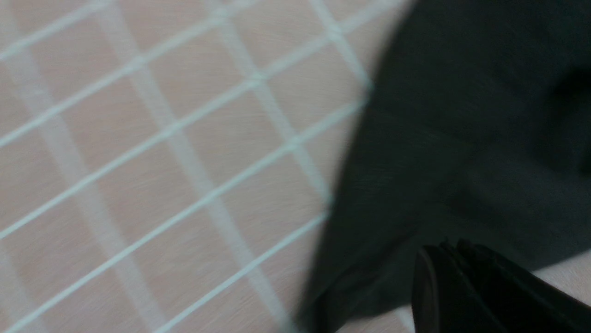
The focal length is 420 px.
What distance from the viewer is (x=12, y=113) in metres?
0.209

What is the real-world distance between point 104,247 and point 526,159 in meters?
0.215

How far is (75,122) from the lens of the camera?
210 mm

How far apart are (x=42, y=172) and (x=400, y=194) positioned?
0.178m

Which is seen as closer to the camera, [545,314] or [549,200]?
[545,314]

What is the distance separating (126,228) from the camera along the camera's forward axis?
0.666ft

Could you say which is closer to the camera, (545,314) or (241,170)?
(545,314)

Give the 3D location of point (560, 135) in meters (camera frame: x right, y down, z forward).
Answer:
(0.136, -0.019, 0.217)

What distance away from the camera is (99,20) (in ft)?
0.718

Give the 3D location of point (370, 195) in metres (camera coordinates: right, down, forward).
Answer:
(0.037, 0.012, 0.211)

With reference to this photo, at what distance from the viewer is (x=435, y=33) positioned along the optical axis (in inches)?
8.84

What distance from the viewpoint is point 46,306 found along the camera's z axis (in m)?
0.196

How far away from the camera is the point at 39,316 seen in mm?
195

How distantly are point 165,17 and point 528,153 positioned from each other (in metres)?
0.202

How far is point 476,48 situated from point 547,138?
0.195ft

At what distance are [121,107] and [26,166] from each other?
53mm

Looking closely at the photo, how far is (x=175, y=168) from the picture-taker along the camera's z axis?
209mm

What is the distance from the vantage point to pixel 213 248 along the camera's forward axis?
203 mm

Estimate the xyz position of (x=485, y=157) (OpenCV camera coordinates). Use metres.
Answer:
(0.097, -0.008, 0.216)

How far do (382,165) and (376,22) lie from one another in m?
0.078
